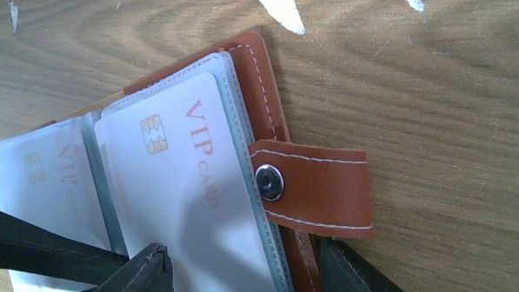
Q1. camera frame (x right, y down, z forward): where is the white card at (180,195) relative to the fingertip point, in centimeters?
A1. [-2.0, -1.7, 0.8]

